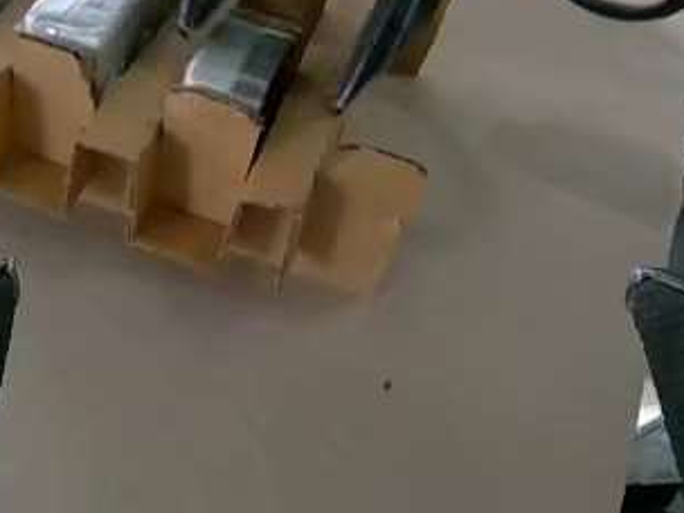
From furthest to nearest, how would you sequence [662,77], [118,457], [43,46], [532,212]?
[662,77]
[532,212]
[43,46]
[118,457]

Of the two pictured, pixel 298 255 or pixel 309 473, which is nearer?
pixel 309 473

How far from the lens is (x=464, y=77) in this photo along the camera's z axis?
365mm

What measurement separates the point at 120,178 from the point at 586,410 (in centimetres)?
14.1

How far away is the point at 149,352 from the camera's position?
0.214 m

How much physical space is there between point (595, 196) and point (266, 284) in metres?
0.140

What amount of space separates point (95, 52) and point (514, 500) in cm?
15.3

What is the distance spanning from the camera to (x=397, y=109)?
13.12 inches

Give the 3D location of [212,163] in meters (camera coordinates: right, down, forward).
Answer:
(-0.035, -0.025, 0.237)

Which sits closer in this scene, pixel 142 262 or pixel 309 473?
pixel 309 473

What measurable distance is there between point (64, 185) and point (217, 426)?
8.7 cm

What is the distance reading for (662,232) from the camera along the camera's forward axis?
1.062 ft

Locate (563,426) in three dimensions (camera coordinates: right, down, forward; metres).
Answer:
(0.056, 0.044, 0.239)

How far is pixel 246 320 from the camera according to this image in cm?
23.2

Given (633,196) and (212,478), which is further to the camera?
(633,196)

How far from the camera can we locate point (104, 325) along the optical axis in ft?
0.709

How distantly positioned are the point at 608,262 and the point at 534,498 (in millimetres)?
107

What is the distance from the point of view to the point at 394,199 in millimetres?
233

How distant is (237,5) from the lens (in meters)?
0.296

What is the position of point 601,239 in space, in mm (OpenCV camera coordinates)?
(85, -6, 309)

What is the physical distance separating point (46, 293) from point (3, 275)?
5.08 inches

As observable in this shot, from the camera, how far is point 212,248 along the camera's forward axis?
241 millimetres

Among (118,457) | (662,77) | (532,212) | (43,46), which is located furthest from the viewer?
(662,77)
